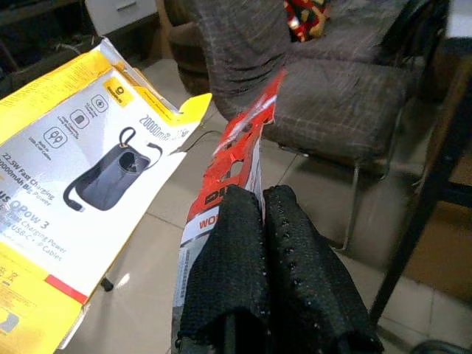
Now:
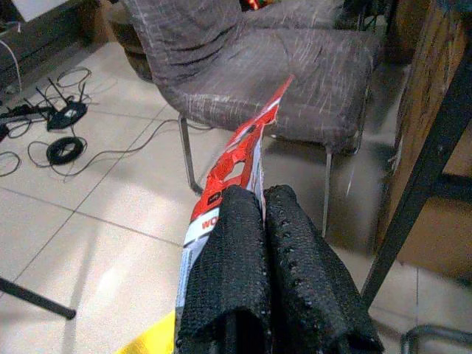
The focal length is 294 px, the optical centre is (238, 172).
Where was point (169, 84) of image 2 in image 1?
[224, 96]
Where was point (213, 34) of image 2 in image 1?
[264, 59]
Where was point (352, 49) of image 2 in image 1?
[386, 82]
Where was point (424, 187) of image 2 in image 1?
[435, 192]
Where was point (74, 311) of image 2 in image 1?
[112, 284]
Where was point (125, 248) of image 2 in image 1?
[161, 237]
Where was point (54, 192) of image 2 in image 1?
hidden
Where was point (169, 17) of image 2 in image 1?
[232, 42]
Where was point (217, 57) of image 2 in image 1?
[266, 78]
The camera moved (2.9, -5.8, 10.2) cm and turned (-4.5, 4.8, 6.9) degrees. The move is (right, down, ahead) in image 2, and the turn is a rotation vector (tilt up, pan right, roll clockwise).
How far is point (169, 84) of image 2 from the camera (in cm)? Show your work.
Match in image 1: (224, 96)
Lens distortion: small
With the camera's turn undone = (224, 96) rotated by (4.5, -4.8, -6.9) degrees = (188, 74)
Disparity in x = 188 - 169 = 19 px
Pixels from centre = 188 - 238 = -50 px
Depth = (focal length × move right - pixels from centre × move ahead) / disparity = (294 × 2.9 - (-50) × 10.2) / 19 = (852.6 - (-510)) / 19 = 1362.6 / 19 = 71.7 cm
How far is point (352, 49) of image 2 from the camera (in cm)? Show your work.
Match in image 1: (386, 82)
Lens distortion: small
With the camera's turn undone = (386, 82) rotated by (4.5, -4.8, -6.9) degrees = (347, 44)
Disparity in x = 347 - 352 = -5 px, too small to triangulate
Depth by eye ≈ 70.8 cm
